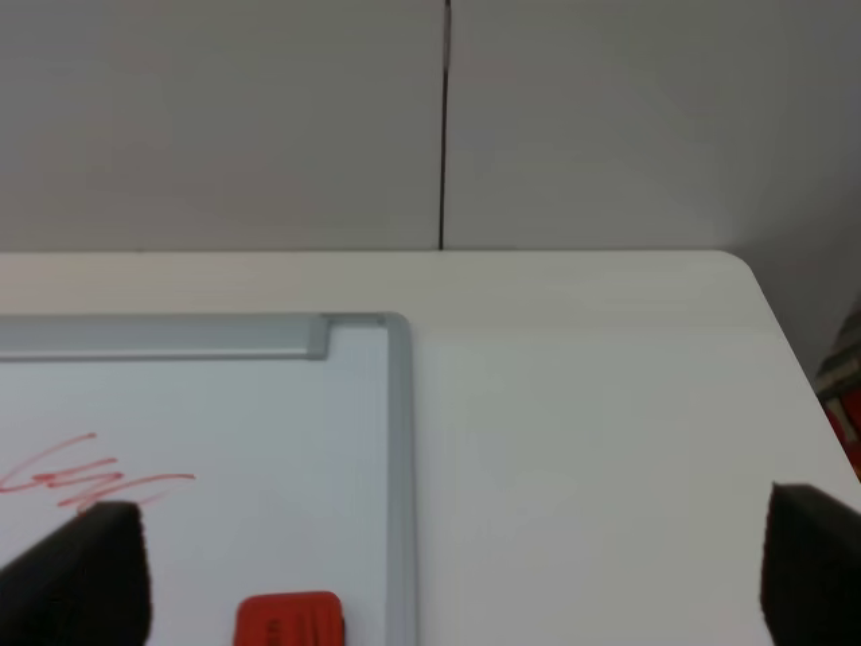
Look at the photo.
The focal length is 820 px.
- side-to-side offset of the eraser from fingertips
- 66 millimeters to the left
- How much approach distance remains between the fingertips and the eraser?
- 241 millimeters
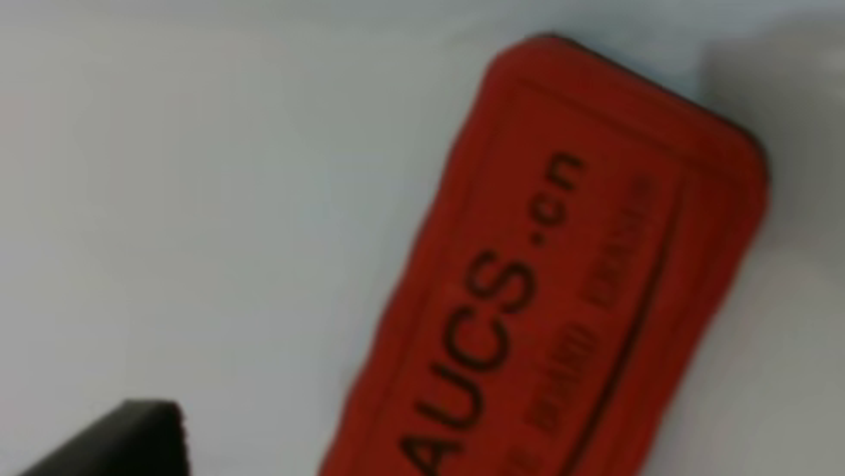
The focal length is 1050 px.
- side-to-side offset of the eraser seen at <595, 214> from fingertips
- 8 millimeters to the right
- How much approach distance remains between the fingertips and the eraser seen at <595, 214>?
- 87 millimeters
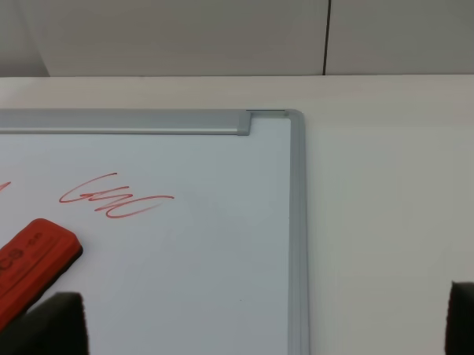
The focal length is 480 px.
- side-to-side offset of the eraser seen at <44, 249> from fingertips
- 179 millimeters to the left
- How much approach distance remains between the fingertips and the eraser seen at <44, 249>?
- 281 millimeters
